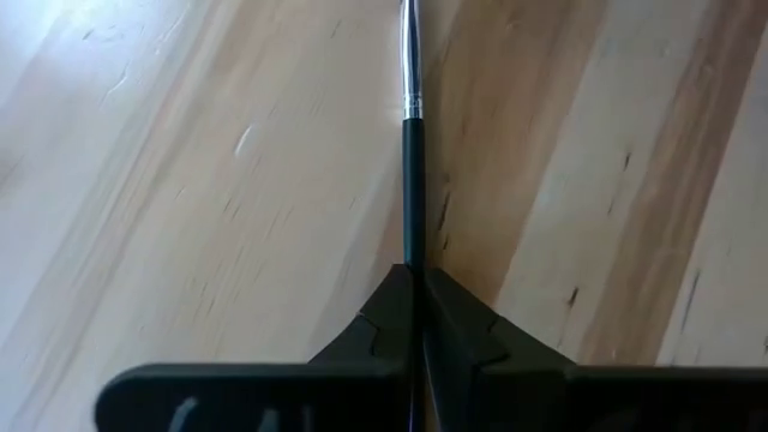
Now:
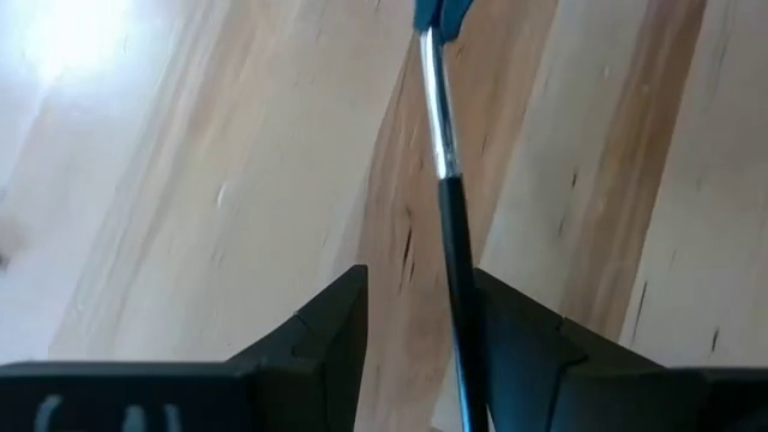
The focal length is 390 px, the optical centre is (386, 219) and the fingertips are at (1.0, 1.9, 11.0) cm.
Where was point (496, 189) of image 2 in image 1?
[543, 161]
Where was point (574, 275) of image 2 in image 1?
[621, 256]
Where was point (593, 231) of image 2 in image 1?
[644, 214]
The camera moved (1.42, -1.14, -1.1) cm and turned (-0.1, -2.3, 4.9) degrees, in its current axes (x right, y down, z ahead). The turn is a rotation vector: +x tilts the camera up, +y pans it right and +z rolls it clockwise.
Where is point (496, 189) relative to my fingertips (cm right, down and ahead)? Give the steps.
In image 1: (543, 161)
Lens distortion: small
Without the rotation = (543, 161) rotated by (0.1, 2.3, -4.9) degrees = (556, 145)
Disparity in x = 556 - 496 = 60 px
Pixels from centre = 556 - 386 = 170 px
Depth = (focal length · move right - pixels from centre · move ahead) / disparity = (390 · 1.42 - 170 · (-1.1)) / 60 = (553.8 - (-187)) / 60 = 740.8 / 60 = 12.3 cm
Right of the camera = (x - centre x) · depth / focal length = (496 - 386) · 12.3 / 390 = 3.5 cm
Down from the camera = (y - centre y) · depth / focal length = (189 - 219) · 12.3 / 390 = -0.9 cm
Offset = (right, down, depth) - fingertips = (3.5, -0.9, 12.3) - (1.0, 1.9, 11.0) = (2.5, -2.8, 1.3) cm
Would the fingertips close on that exact spot? no
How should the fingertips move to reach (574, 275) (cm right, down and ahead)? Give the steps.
In image 1: (621, 256)
Lens distortion: small
Without the rotation = (621, 256) rotated by (0.1, 2.3, -4.9) degrees = (645, 235)
Disparity in x = 645 - 574 = 71 px
Pixels from centre = 645 - 386 = 259 px
Depth = (focal length · move right - pixels from centre · move ahead) / disparity = (390 · 1.42 - 259 · (-1.1)) / 71 = (553.8 - (-284.9)) / 71 = 838.7 / 71 = 11.8 cm
Right of the camera = (x - centre x) · depth / focal length = (574 - 386) · 11.8 / 390 = 5.7 cm
Down from the camera = (y - centre y) · depth / focal length = (275 - 219) · 11.8 / 390 = 1.7 cm
Offset = (right, down, depth) - fingertips = (5.7, 1.7, 11.8) - (1.0, 1.9, 11.0) = (4.7, -0.2, 0.8) cm
Would the fingertips close on that exact spot? maybe
